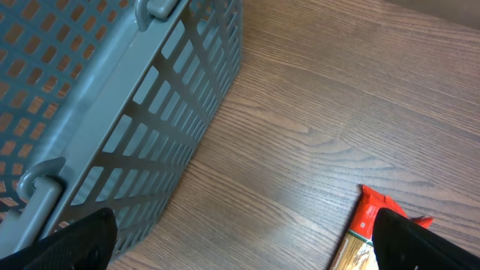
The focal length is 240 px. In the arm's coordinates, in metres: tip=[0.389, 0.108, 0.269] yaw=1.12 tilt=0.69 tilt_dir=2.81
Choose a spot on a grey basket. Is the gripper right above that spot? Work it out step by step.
Grey basket: pixel (118, 74)
Spot straight below the gripper: (257, 200)
Error right in the picture ≈ -0.072 m
Error up in the picture ≈ 0.075 m
Picture right, in the arm's axes = (cos(yaw), sin(yaw)) = (cos(1.12), sin(1.12)) = (0.436, 0.900)
Picture up, in the arm's axes = (-sin(yaw), cos(yaw)) = (-0.900, 0.436)
Move = error right × picture right + error up × picture up = -0.072 × (0.436, 0.900) + 0.075 × (-0.900, 0.436) = (-0.099, -0.032) m
New position = tip + move = (0.389, 0.108) + (-0.099, -0.032) = (0.290, 0.076) m
Length of the move = √((-0.099)² + (-0.032)²) = 0.104 m
Lined up (within 0.02 m)? 0.104 ≥ 0.02, so no
